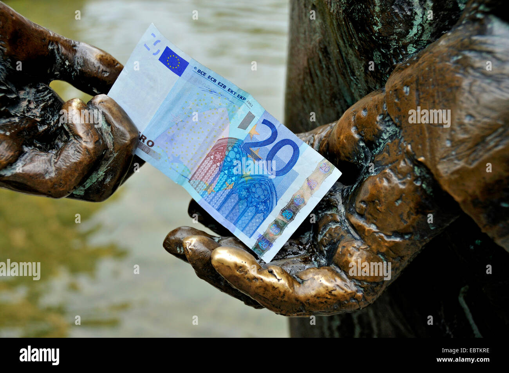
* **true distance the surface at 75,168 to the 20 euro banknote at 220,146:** 8.1cm
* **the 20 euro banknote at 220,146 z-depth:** 37.0cm
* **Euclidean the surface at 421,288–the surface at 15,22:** 26.1cm
